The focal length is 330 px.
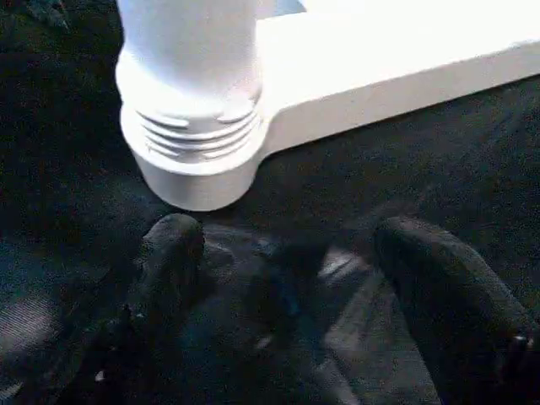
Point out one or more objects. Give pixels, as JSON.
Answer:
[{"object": "leg", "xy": [190, 50]}]

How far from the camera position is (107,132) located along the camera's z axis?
157 millimetres

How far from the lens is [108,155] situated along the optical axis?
15.3cm

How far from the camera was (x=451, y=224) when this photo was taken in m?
0.17

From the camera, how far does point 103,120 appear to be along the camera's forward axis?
16.0 centimetres
